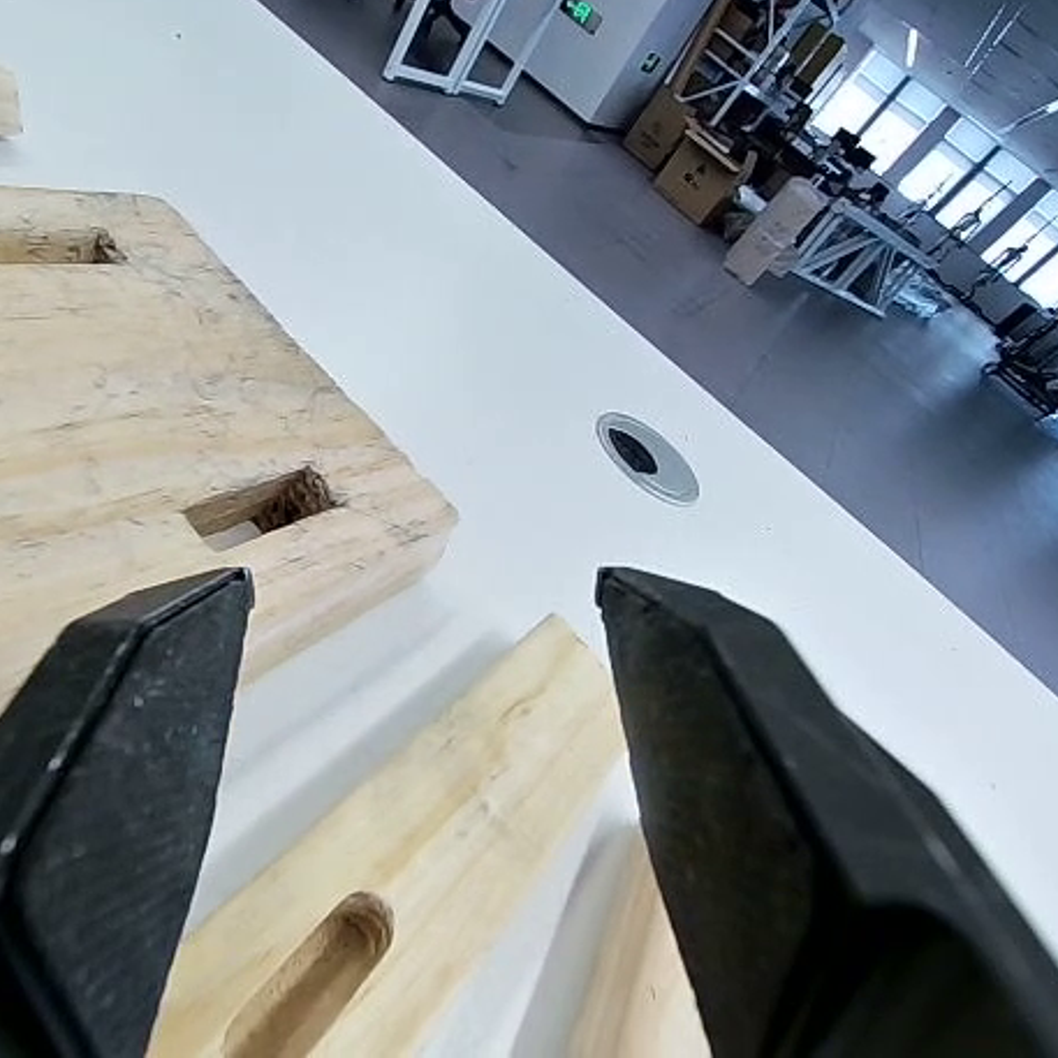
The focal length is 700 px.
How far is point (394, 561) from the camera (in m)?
0.17
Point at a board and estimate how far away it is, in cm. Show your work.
Pixel: (350, 943)
Edge pixels: (334, 812), (471, 966)
Size in pixels = √((471 - 334)² + (966 - 812)²) = 206 px
Real size ≈ 3.4 cm
Distance from the camera = focal length · real size / size in pixels = 700 · 3.4 / 206 = 11.6 cm
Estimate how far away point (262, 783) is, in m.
0.14
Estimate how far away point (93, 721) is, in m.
0.06
